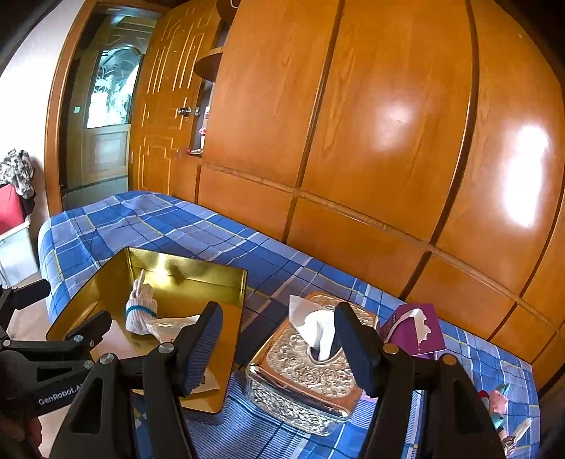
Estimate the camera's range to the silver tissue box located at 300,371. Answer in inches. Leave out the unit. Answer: 7.3
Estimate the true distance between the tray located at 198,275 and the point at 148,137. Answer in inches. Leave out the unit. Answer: 62.2
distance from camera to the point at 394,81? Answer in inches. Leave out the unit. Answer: 13.5
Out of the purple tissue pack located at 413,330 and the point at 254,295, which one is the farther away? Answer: point at 254,295
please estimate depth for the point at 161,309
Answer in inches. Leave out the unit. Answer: 13.1
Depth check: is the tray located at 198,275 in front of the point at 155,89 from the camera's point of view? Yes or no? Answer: Yes.
